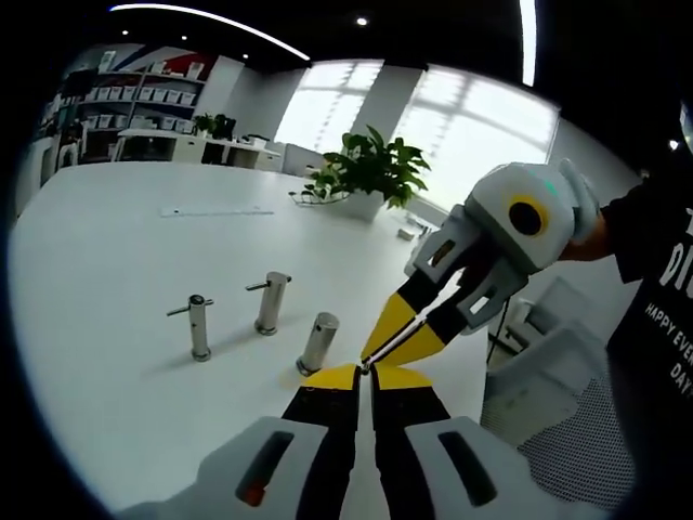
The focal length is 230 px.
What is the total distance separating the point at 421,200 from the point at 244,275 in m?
2.488

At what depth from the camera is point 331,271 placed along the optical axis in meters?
0.405

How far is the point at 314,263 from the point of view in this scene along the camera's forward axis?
405 millimetres

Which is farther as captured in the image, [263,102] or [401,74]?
[263,102]

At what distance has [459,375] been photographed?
274 millimetres

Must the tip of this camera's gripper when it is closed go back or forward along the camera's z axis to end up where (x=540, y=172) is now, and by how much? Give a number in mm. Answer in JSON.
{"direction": "back", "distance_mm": 21}

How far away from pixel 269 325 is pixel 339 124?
3647mm

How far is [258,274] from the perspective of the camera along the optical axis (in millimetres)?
303

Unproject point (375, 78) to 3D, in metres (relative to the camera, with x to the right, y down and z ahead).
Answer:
(0.213, -2.728, 2.564)

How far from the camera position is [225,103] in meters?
3.556

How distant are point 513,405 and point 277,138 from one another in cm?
490.7

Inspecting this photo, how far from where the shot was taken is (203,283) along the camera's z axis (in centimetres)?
23.2

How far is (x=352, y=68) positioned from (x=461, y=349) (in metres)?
4.279

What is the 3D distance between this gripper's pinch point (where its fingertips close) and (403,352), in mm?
31

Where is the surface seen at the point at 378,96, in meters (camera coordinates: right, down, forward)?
(0.247, -2.329, 2.584)

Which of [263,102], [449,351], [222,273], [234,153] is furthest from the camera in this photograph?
[263,102]

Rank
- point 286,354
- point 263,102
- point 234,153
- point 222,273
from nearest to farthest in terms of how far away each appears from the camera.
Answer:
point 286,354
point 222,273
point 234,153
point 263,102

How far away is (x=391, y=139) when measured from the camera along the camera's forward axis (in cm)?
258.9

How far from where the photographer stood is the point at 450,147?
7.365 ft

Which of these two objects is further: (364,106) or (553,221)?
(364,106)

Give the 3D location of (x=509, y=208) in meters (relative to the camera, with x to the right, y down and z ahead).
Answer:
(0.088, -0.033, 0.113)

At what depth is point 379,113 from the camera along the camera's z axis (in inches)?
102.91

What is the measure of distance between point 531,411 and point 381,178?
2.617 feet

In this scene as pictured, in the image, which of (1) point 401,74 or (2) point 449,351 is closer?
(2) point 449,351

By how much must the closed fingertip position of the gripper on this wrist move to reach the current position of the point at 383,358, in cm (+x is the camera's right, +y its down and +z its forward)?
(1.1, 0.1, 2.1)

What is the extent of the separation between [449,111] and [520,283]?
290.8cm

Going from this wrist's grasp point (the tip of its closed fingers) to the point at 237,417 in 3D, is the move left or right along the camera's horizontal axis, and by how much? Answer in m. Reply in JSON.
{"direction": "left", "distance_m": 0.097}
